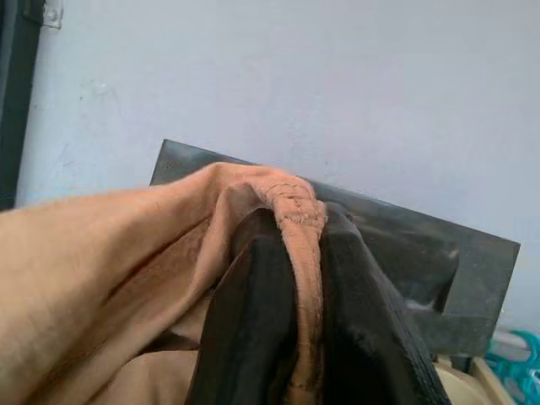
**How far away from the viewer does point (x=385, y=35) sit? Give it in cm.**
54.2

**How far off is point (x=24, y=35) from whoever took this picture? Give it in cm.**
55.2

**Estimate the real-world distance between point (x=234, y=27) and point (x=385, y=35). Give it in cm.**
24.1

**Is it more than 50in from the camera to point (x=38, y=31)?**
No

